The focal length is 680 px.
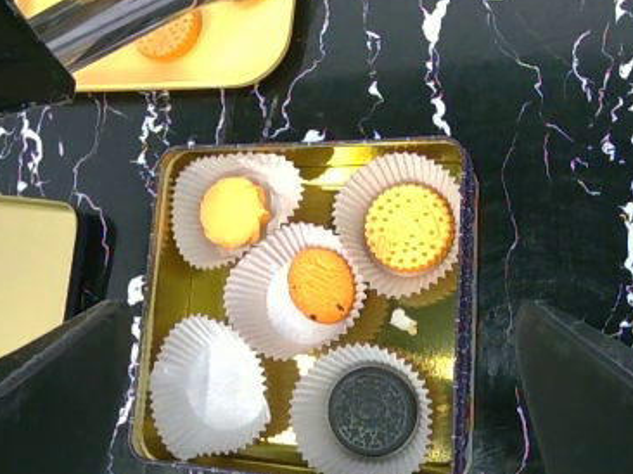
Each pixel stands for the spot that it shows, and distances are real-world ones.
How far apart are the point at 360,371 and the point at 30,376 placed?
26.6cm

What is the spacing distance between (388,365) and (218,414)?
0.306 feet

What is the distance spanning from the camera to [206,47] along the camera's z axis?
442 mm

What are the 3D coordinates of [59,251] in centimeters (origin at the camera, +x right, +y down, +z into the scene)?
(-17.1, 1.0, 45.2)

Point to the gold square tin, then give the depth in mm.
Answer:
(298, 147), 357 mm

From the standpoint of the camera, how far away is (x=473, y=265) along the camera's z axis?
1.109 feet

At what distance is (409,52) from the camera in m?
0.399

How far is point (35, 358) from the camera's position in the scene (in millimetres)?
108

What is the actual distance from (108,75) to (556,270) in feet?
1.045

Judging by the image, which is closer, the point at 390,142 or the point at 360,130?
the point at 390,142

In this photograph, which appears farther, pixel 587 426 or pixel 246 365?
pixel 246 365

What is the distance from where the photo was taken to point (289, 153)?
14.42 inches

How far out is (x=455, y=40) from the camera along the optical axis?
0.391m

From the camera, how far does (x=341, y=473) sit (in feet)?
1.102

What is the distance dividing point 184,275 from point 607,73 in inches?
10.17

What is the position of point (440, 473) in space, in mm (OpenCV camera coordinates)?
(58, 110, 316)

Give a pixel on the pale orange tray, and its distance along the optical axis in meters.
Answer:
(270, 42), 0.427 meters

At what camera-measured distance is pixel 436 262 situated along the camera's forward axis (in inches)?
13.99
